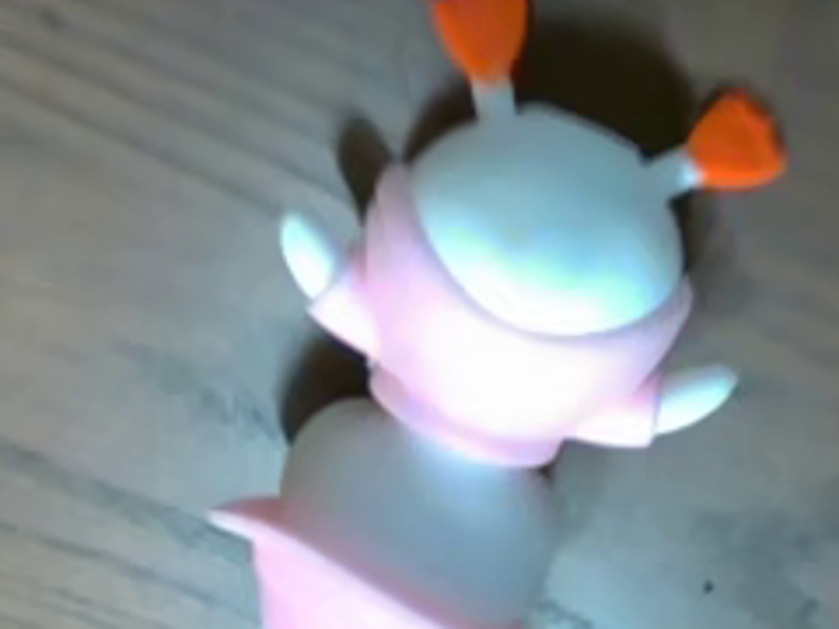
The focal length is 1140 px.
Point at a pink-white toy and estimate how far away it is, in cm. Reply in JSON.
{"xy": [508, 291], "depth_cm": 16.9}
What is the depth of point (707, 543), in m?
0.234
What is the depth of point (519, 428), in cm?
18.5
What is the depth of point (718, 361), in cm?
21.8
